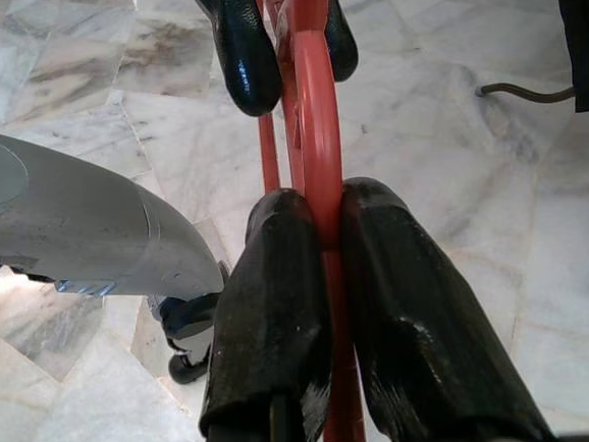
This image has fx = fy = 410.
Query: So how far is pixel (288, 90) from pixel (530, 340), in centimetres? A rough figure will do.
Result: 85 cm
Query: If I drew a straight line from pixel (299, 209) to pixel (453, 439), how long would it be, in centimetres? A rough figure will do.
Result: 4 cm
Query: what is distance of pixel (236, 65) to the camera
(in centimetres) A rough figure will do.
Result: 11 cm
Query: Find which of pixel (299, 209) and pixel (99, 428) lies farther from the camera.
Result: pixel (99, 428)
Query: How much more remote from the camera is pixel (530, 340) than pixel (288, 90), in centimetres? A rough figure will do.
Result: 67 cm
